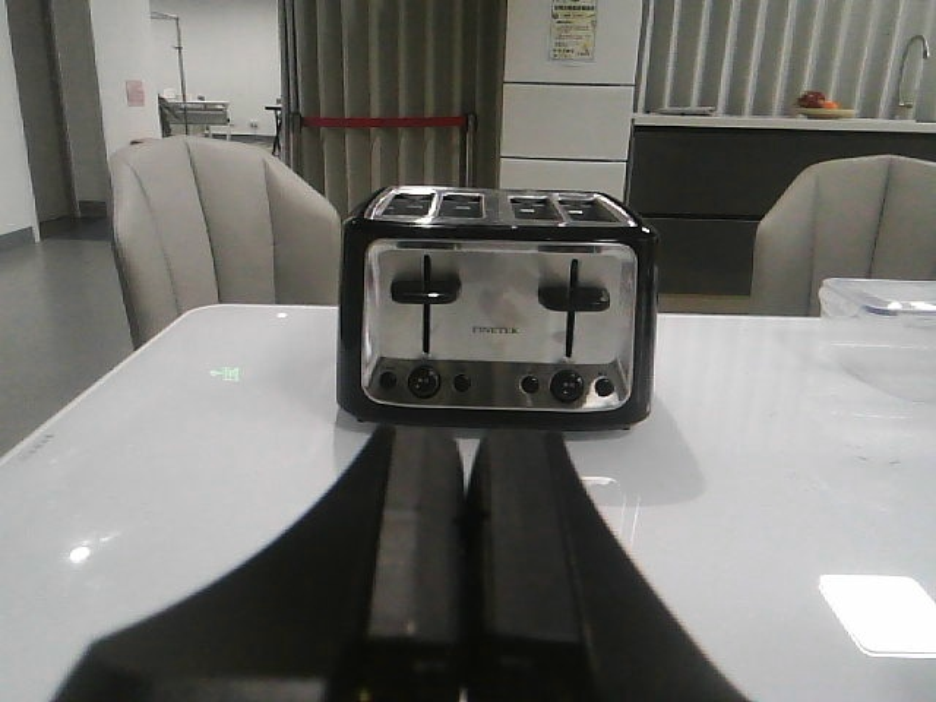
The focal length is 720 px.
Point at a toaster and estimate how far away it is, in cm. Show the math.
Pixel: (499, 307)
Opposite edges: (339, 302), (653, 313)
Size in the image = sqrt((653 - 339)^2 + (313 - 302)^2) = 314 px
True size ≈ 25.0 cm
Distance from the camera = focal length * true size / size in the image = 720 * 25.0 / 314 = 57.3 cm
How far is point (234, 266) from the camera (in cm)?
163.7
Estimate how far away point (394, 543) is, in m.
0.086
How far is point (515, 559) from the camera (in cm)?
8.3
